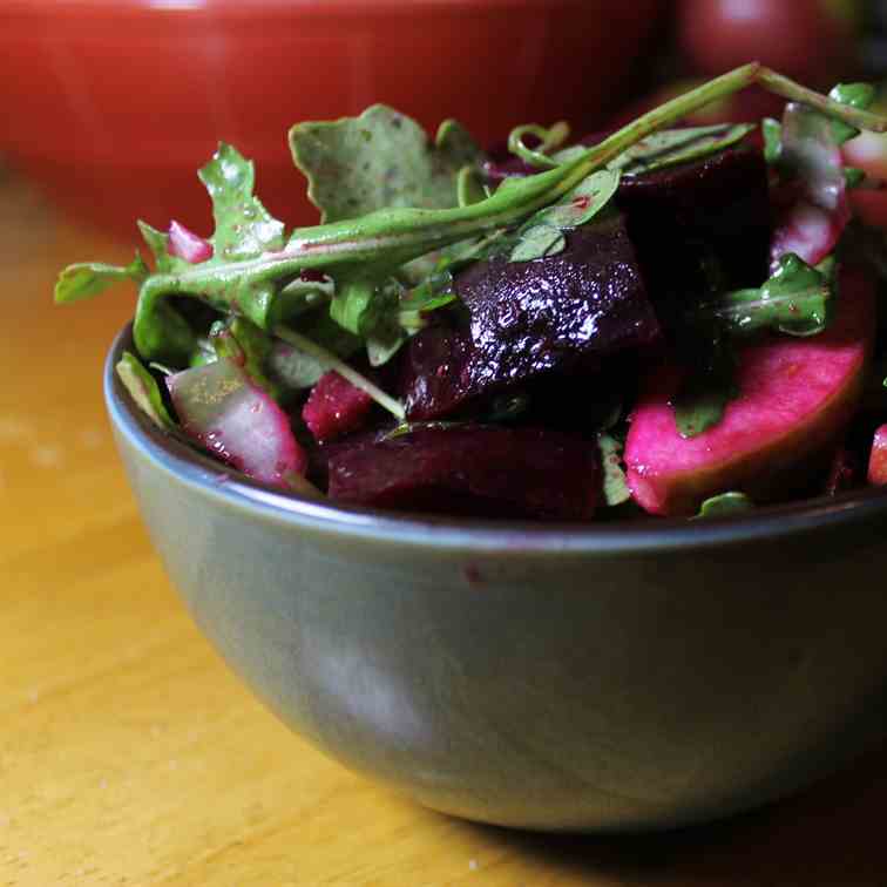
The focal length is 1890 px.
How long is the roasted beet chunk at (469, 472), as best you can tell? Approximately 3.4cm.
